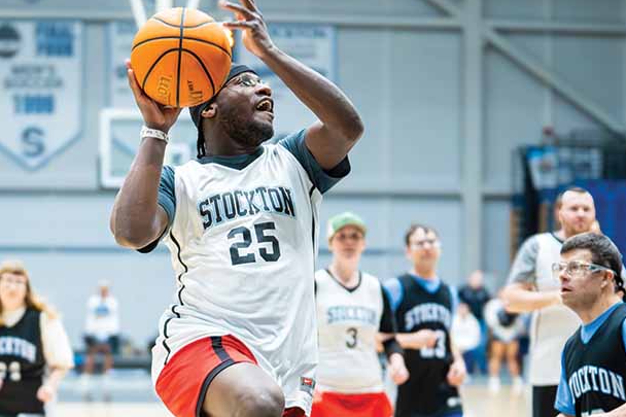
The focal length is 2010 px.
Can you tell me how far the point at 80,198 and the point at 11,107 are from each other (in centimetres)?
230

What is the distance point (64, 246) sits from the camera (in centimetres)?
4073

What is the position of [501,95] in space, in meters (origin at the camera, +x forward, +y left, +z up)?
(43.00, -4.04, 2.42)

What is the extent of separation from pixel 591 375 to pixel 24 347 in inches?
264

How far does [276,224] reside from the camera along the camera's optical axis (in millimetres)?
6969

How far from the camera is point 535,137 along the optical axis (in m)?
42.6

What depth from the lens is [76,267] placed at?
134ft

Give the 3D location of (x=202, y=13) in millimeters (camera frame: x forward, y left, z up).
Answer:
(7314, 402, 707)

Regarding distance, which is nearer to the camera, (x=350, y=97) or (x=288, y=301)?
(x=288, y=301)

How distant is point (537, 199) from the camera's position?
132 ft

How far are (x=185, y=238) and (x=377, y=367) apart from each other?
6.43 metres

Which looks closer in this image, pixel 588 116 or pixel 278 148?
pixel 278 148

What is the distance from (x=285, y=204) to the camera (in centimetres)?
709

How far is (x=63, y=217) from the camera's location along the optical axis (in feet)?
134

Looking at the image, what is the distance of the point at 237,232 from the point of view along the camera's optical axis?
6.89 metres

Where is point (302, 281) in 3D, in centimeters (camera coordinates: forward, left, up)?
(702, 4, -26)

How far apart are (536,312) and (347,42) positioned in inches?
1200

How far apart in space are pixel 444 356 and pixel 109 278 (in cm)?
2710

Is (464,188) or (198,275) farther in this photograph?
(464,188)

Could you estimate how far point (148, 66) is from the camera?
6.80 metres

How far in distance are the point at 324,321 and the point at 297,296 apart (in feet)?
20.8
